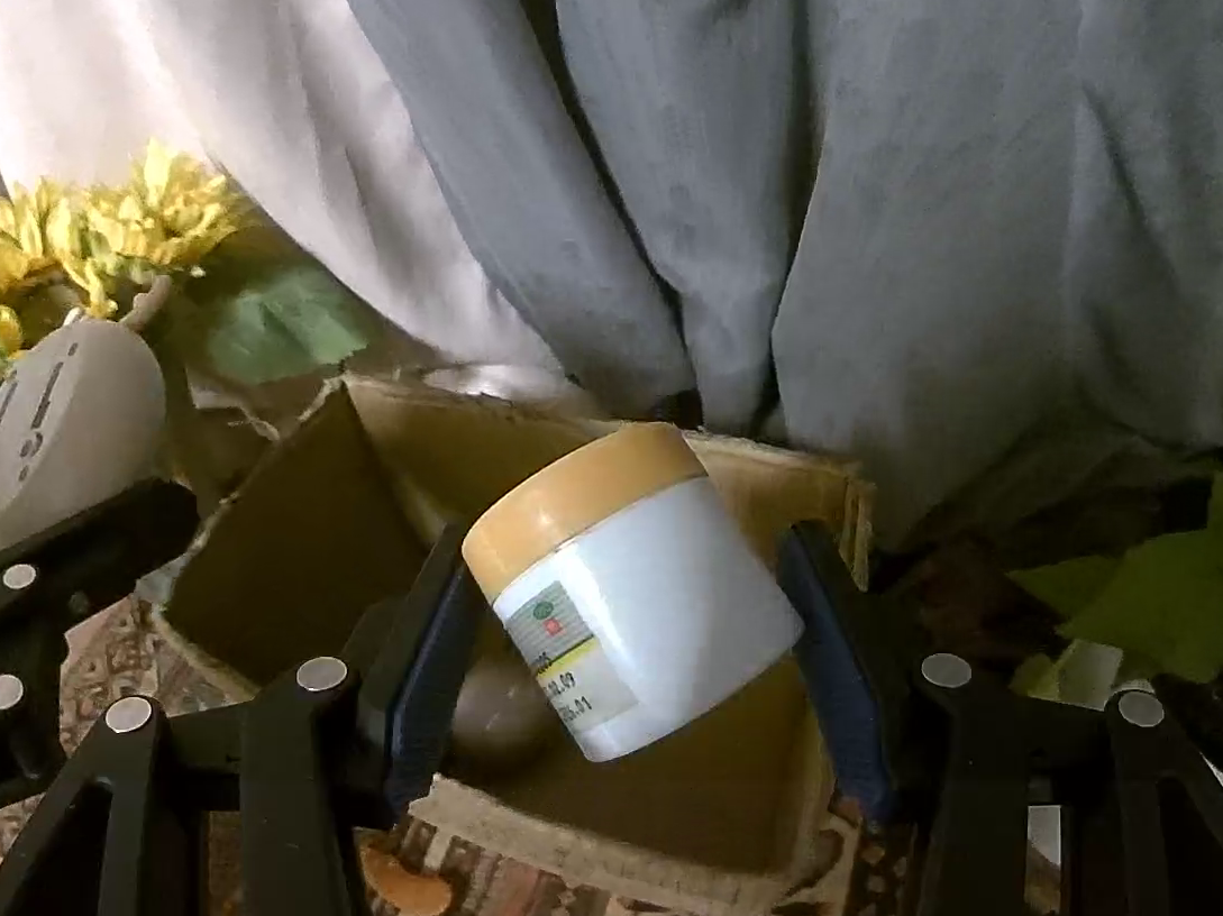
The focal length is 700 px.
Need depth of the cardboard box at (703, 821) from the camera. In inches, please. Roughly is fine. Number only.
10
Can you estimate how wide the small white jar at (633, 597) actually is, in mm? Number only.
35
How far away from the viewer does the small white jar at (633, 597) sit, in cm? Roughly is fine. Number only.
8
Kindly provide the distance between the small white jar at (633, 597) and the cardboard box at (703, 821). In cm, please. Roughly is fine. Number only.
25
